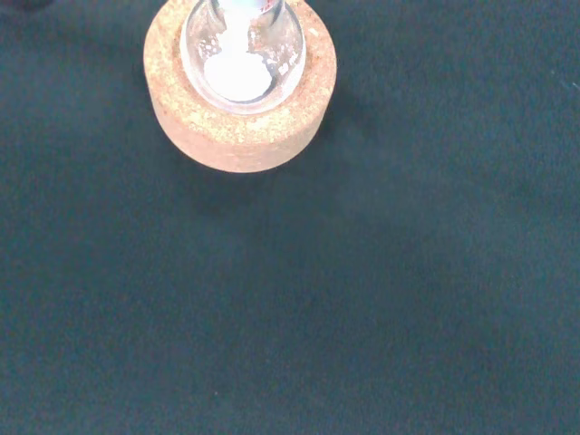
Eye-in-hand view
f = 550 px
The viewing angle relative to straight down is 19°.
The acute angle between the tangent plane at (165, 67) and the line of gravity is 78°.
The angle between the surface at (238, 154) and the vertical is 2°.
